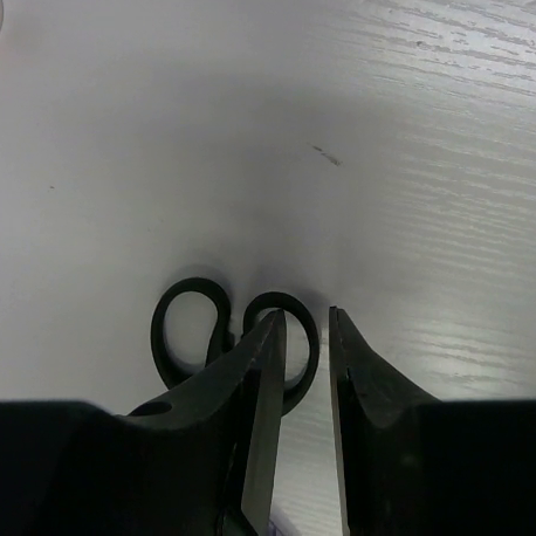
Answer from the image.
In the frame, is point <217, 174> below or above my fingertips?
above
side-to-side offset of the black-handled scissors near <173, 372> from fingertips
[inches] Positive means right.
-2.0
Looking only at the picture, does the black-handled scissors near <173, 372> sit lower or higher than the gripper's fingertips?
lower
